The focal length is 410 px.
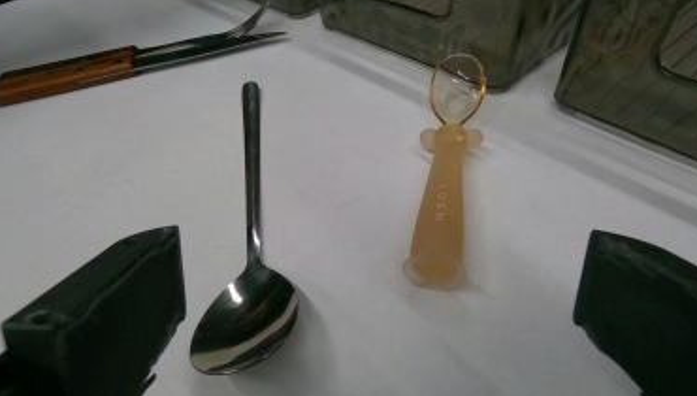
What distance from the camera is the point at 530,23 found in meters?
0.200

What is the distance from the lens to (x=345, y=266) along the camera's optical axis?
15.4 cm

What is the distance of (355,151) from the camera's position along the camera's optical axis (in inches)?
7.84

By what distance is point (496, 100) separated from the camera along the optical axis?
8.42 inches

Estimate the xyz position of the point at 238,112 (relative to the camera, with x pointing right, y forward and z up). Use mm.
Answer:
(-63, 234, 49)

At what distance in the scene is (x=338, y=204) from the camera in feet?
0.579

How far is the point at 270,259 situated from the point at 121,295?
0.328 ft

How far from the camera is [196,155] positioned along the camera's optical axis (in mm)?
212

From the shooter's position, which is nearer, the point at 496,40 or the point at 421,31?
the point at 496,40

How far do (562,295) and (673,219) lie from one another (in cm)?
5.6

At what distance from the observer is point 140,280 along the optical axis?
0.219 ft

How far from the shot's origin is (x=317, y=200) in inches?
7.08

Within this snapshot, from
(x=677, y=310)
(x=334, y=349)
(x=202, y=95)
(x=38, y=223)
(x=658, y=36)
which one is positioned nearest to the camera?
(x=677, y=310)

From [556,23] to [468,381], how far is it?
7.45 inches

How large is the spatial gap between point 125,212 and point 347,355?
0.128 m

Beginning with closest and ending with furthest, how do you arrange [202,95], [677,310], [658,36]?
[677,310]
[658,36]
[202,95]

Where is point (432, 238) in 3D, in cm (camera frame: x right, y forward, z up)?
(2.8, 14.0, -1.4)

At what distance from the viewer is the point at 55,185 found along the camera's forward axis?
0.210 meters

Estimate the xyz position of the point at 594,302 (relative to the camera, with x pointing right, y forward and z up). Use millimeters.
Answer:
(47, 79, -20)

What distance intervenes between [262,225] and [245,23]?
19.5 cm

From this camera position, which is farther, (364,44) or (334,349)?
(364,44)

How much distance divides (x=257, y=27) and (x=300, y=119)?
131 millimetres

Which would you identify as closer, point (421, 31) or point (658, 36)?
point (658, 36)
